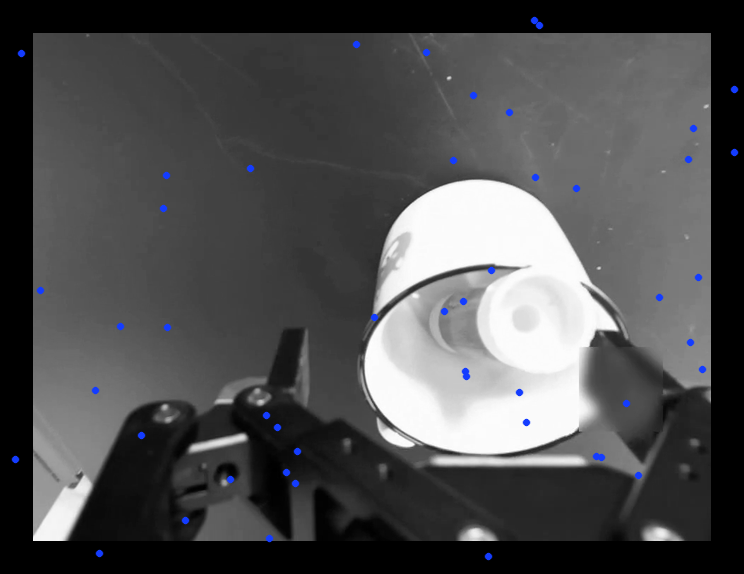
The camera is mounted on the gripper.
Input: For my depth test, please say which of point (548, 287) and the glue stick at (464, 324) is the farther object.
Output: glue stick at (464, 324)
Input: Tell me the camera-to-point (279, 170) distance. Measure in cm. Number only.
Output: 25.0
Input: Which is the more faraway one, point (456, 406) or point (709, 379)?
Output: point (709, 379)
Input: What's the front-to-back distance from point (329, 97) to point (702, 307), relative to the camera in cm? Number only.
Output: 4.5
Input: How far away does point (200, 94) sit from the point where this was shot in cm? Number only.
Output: 23.3
